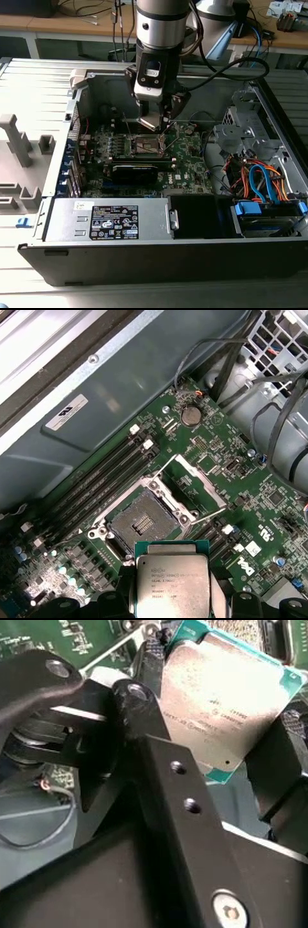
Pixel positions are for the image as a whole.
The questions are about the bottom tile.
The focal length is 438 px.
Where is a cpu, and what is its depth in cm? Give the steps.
Location: (219, 696)
Edge pixels: (161, 679), (262, 730)
Apparent size = sqrt((262 - 161)^2 + (730 - 679)^2) = 113 px
Actual size ≈ 3.8 cm
Distance from the camera = focal length * actual size / apparent size = 438 * 3.8 / 113 = 14.7 cm
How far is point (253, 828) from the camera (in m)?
0.264
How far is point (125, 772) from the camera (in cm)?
9.7
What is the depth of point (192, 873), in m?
0.067
